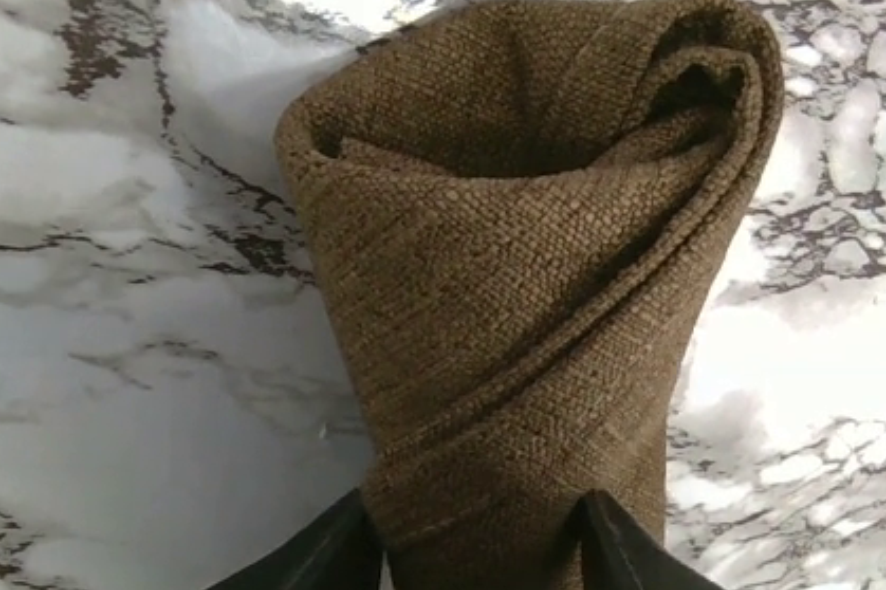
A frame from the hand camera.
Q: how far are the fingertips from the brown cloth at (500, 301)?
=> 5.1 cm
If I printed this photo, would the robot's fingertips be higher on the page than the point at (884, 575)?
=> yes
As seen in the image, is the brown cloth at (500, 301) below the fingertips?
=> no
